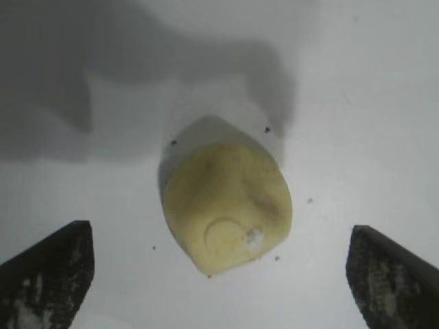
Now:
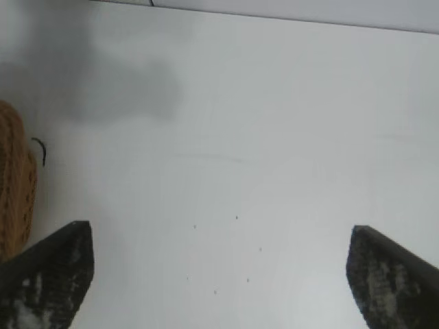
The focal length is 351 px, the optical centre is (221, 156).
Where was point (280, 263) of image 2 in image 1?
[319, 205]
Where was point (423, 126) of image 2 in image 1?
out of view
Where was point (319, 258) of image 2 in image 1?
[393, 200]
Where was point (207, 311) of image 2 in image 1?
[175, 279]
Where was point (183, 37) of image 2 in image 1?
out of view
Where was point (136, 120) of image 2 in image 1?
out of view
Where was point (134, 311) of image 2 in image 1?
hidden
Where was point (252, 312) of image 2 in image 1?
[257, 285]
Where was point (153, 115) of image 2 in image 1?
out of view
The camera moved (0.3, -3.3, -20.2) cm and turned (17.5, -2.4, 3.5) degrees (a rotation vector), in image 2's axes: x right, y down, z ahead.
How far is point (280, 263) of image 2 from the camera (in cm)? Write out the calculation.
Same point in image 1: (319, 205)
Lens distortion: small
With the camera's turn undone = (319, 205) rotated by (-17.5, 2.4, -3.5) degrees = (352, 317)
Parallax in x = 352 - 280 = 72 px
Pixels from centre = 352 - 221 = 131 px
Depth = (focal length * move right - pixels from centre * move ahead) / parallax = (351 * 0.3 - 131 * (-20.2)) / 72 = (105.3 - (-2646.2)) / 72 = 2751.5 / 72 = 38.2 cm
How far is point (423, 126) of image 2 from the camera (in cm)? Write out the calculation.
Same point in image 1: out of view, so can't triangulate
Depth ≈ 39.6 cm
